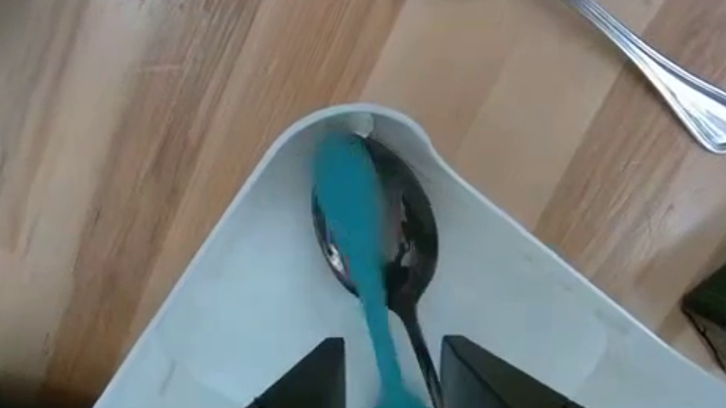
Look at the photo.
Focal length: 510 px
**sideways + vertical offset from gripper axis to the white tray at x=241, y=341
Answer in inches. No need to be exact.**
2 inches left; 2 inches down.

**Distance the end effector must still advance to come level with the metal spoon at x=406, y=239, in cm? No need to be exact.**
7 centimeters.

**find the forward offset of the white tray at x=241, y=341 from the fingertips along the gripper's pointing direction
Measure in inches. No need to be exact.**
4 inches.

